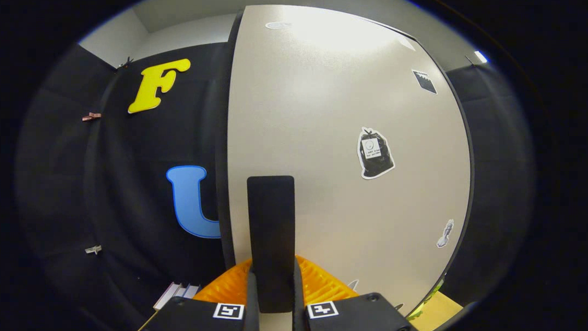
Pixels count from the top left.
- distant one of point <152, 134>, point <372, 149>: Point <152, 134>.
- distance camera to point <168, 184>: 533 mm.
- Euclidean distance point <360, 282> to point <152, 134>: 791 mm.
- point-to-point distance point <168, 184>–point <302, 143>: 600 mm.
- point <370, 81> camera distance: 181 mm.
